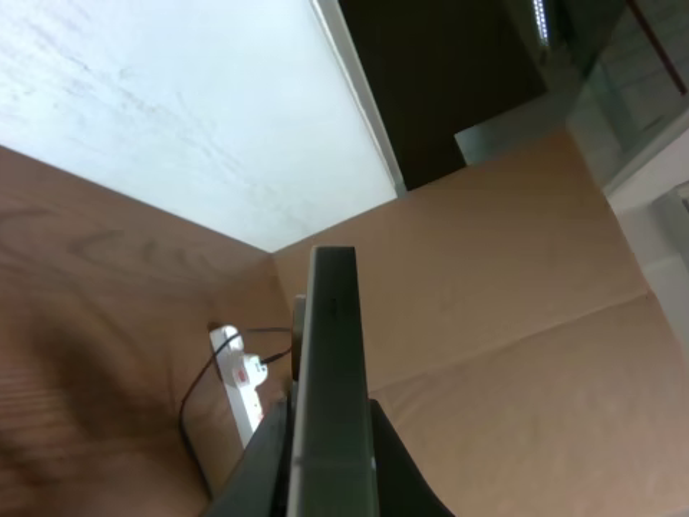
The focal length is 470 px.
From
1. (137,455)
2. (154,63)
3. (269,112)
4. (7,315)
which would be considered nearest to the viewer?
(7,315)

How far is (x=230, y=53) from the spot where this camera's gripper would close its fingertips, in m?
0.473

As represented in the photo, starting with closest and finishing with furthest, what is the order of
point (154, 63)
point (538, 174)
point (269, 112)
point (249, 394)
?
1. point (154, 63)
2. point (269, 112)
3. point (249, 394)
4. point (538, 174)

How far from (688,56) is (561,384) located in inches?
99.66

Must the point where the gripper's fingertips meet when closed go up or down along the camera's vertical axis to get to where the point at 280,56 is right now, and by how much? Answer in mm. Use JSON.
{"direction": "up", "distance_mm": 258}

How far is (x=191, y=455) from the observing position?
585 mm

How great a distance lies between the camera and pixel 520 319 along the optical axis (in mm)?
1018

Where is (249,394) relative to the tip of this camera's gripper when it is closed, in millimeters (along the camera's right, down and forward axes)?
(-149, 181, 640)

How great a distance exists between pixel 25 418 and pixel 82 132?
0.991 ft

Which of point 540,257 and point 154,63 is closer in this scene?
point 154,63

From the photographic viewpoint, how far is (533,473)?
3.155ft

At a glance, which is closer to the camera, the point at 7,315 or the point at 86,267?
the point at 7,315

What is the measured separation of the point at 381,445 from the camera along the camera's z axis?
72mm

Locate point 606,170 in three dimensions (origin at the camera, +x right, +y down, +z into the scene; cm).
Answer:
(170.9, -57.7, 304.4)

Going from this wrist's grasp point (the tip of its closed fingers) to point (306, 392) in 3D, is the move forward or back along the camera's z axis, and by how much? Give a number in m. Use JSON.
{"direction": "back", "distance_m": 0.022}

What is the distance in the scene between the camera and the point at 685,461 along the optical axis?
0.896 m

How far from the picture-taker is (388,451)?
0.071 metres

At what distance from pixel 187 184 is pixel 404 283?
0.572 meters

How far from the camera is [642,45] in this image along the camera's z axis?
283.1 cm

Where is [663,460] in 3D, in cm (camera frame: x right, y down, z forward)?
(62.3, 39.4, 90.6)

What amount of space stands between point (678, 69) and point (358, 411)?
11.050 ft

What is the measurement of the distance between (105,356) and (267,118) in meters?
0.353

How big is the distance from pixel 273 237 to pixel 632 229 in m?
2.974

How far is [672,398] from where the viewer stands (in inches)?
36.21

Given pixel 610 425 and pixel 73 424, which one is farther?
pixel 610 425

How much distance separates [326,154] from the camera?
0.783m

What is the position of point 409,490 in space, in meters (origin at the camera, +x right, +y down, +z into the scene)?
(0.008, 0.030, 0.060)
